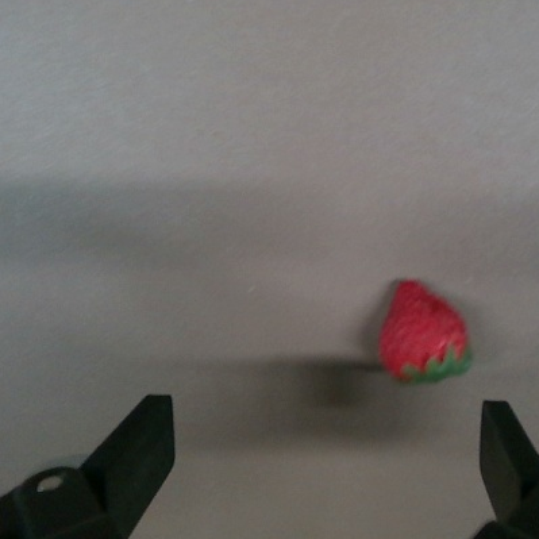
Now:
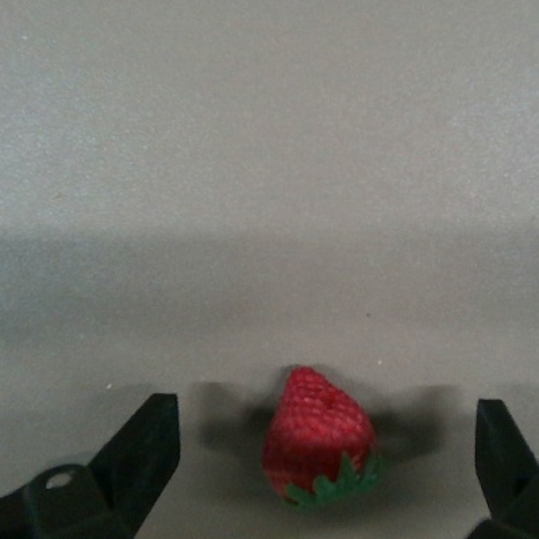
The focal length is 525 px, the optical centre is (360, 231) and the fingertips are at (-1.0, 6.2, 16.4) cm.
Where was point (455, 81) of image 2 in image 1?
out of view
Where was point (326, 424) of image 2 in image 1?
[433, 322]
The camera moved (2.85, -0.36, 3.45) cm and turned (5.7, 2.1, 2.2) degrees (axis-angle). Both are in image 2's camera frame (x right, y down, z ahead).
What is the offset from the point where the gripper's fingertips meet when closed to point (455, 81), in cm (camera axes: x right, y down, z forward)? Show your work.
In image 1: out of view, so can't triangulate
Depth ≈ 15.7 cm
Right of the camera = (x − centre x) × depth ÷ focal length = (455 − 360) × 15.7 ÷ 525 = 2.8 cm
Down from the camera = (y − centre y) × depth ÷ focal length = (81 − 231) × 15.7 ÷ 525 = -4.5 cm
From the fingertips = (right, down, depth) − fingertips = (2.8, -4.5, 15.7) − (-1.0, 6.2, 16.4) = (3.8, -10.7, -0.7) cm
Between the fingers? no
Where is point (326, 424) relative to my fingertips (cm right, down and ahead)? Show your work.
In image 1: (433, 322)
Lens distortion: small
With the camera's turn undone = (433, 322) rotated by (-5.7, -2.1, -2.2) degrees = (419, 374)
Parallax in x = 419 − 326 = 93 px
Pixels from centre = 419 − 360 = 59 px
Depth = (focal length × move right − pixels from centre × move ahead) ÷ parallax = (525 × 2.85 − 59 × 3.45) ÷ 93 = (1496.25 − 203.55) ÷ 93 = 1292.7 ÷ 93 = 13.9 cm
Right of the camera = (x − centre x) × depth ÷ focal length = (326 − 360) × 13.9 ÷ 525 = -0.9 cm
Down from the camera = (y − centre y) × depth ÷ focal length = (424 − 231) × 13.9 ÷ 525 = 5.1 cm
From the fingertips = (right, down, depth) − fingertips = (-0.9, 5.1, 13.9) − (-1.0, 6.2, 16.4) = (0.1, -1.1, -2.5) cm
Between the fingers? maybe
